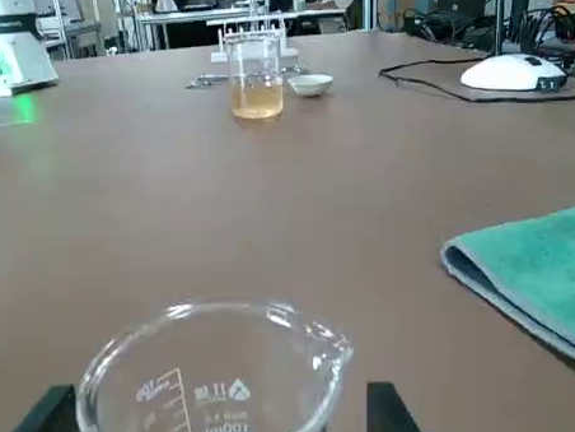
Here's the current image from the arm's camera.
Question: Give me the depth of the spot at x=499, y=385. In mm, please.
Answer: 202mm.

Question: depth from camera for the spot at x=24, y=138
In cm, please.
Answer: It's about 62.5cm away.

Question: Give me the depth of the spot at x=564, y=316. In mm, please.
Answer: Around 227mm.

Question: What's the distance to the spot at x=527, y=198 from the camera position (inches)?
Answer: The depth is 14.5in.

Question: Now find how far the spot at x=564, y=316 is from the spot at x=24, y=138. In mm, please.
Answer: approx 633mm

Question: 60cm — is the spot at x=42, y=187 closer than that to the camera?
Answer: yep

